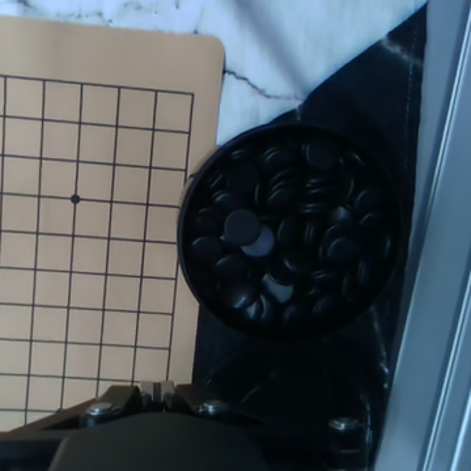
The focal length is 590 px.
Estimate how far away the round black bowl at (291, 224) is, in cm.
33.8
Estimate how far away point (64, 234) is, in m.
0.370
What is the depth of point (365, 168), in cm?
33.5
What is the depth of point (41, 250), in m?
0.371
